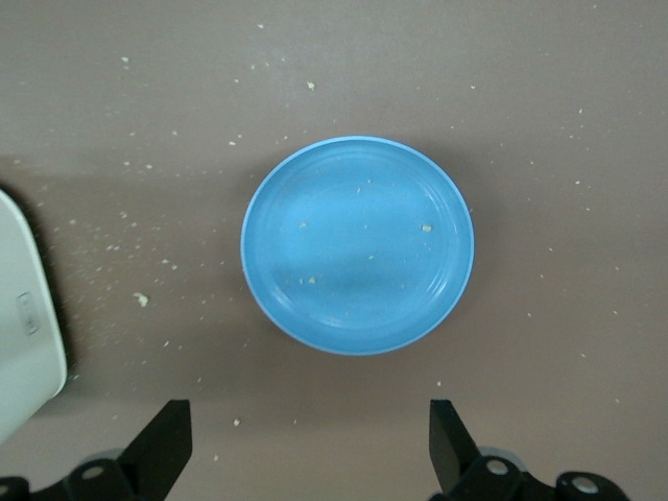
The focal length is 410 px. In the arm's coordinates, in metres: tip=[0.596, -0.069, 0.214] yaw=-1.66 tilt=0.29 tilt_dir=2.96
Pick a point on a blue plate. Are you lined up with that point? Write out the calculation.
Blue plate: at (357, 245)
Where the gripper would land: (331, 237)
Error right in the image: about 0.023 m
Error up in the image: about -0.008 m
Image right, in the arm's axes = (cos(yaw), sin(yaw)) = (cos(-1.66), sin(-1.66)) = (-0.089, -0.996)
Image up, in the arm's axes = (-sin(yaw), cos(yaw)) = (0.996, -0.089)
Move = error right * image right + error up * image up = 0.023 * (-0.089, -0.996) + (-0.008) * (0.996, -0.089) = (-0.010, -0.022) m
New position = tip + move = (0.596, -0.069) + (-0.010, -0.022) = (0.586, -0.091) m
Distance to move = sqrt((-0.010)^2 + (-0.022)^2) = 0.024 m
Lined up (within 0.02 m)? 0.024 >= 0.02, so no
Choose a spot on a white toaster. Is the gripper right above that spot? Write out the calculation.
White toaster: at (21, 313)
Where the gripper would land: (331, 237)
Error right in the image: about -0.265 m
Error up in the image: about -0.050 m
Image right, in the arm's axes = (cos(yaw), sin(yaw)) = (cos(-1.66), sin(-1.66)) = (-0.089, -0.996)
Image up, in the arm's axes = (-sin(yaw), cos(yaw)) = (0.996, -0.089)
Move = error right * image right + error up * image up = -0.265 * (-0.089, -0.996) + (-0.050) * (0.996, -0.089) = (-0.026, 0.268) m
New position = tip + move = (0.596, -0.069) + (-0.026, 0.268) = (0.570, 0.199) m
Distance to move = sqrt((-0.026)^2 + 0.268^2) = 0.269 m
Lined up (within 0.02 m)? 0.269 >= 0.02, so no
